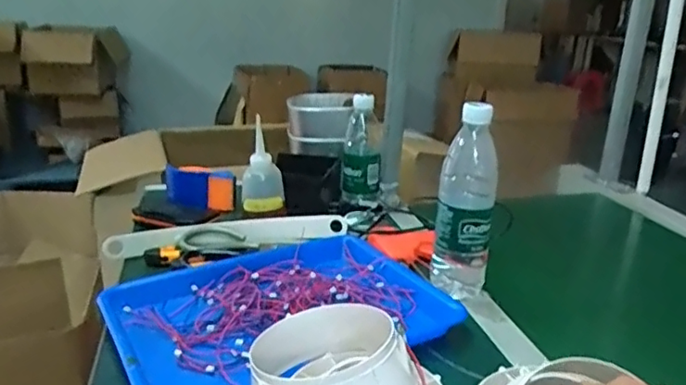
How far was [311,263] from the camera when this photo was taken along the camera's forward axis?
0.753 meters

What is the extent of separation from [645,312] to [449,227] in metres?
0.710

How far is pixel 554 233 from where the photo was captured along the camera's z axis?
114.5 centimetres

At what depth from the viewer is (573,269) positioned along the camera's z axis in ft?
3.773

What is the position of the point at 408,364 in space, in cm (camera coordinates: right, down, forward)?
(4.9, 12.8, 44.2)

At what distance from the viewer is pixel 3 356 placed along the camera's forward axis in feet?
3.990

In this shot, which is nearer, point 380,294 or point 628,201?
point 380,294

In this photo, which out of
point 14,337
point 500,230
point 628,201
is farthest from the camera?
point 14,337

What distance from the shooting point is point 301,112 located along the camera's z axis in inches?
38.98

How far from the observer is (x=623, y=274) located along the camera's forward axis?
1127 millimetres

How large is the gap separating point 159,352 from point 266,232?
0.255m

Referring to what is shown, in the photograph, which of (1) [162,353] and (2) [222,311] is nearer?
(1) [162,353]

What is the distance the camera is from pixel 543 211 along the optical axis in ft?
3.736

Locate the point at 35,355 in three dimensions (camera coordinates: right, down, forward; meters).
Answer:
(-0.647, 0.345, 1.250)

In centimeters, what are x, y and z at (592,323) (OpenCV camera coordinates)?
(48.6, 25.5, 115.3)

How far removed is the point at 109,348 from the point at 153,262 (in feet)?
0.614

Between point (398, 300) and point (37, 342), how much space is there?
0.918 meters

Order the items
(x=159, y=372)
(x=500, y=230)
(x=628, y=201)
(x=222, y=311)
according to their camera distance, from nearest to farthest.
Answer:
(x=159, y=372) < (x=222, y=311) < (x=500, y=230) < (x=628, y=201)

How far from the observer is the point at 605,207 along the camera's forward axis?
1110 millimetres

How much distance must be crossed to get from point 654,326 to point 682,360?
82 mm

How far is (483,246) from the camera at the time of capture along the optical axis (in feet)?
2.210

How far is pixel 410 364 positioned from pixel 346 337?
8.2cm

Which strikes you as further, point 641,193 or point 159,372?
point 641,193
